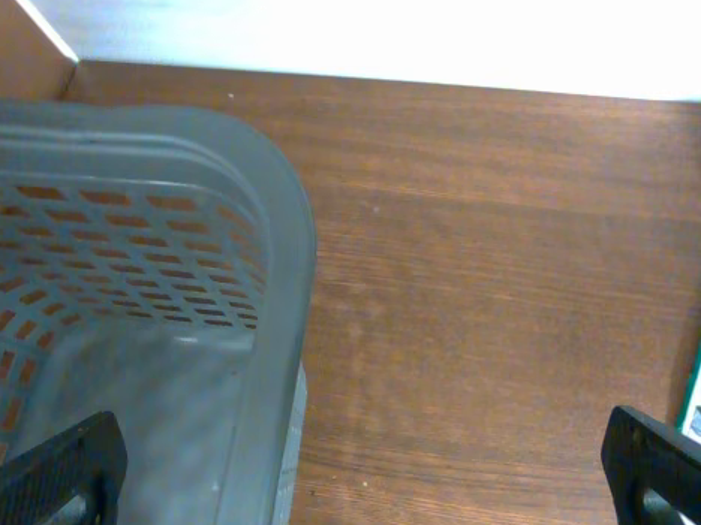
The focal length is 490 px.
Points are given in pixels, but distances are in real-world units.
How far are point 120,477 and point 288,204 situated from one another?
0.101 meters

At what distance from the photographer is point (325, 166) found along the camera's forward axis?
0.525 metres

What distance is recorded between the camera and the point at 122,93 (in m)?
0.589

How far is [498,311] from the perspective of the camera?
44.7 centimetres

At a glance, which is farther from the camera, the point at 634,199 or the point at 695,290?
the point at 634,199

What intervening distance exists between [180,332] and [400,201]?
250mm

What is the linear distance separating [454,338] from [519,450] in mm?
108

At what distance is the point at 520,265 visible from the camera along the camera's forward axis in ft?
1.518

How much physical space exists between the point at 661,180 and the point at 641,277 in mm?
113

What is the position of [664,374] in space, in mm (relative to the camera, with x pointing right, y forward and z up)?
(275, 412, -98)

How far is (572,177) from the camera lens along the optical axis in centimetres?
49.4

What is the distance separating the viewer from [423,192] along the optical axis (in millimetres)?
502

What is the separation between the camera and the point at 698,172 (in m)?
0.483

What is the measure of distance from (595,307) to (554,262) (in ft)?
0.181

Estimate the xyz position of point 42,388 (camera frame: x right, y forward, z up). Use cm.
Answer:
(-27.7, 44.3, -11.3)

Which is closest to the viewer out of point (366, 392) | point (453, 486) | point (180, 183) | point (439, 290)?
point (180, 183)

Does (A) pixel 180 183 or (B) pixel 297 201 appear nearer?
(B) pixel 297 201

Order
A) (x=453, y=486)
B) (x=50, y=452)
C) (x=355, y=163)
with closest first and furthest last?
1. (x=50, y=452)
2. (x=453, y=486)
3. (x=355, y=163)

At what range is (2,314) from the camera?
387mm

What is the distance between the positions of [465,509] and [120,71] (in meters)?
0.613

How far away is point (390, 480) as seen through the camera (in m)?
0.400

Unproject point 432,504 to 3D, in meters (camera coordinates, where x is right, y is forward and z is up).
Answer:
(0.067, 0.391, -0.198)

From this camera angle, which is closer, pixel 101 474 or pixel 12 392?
pixel 101 474
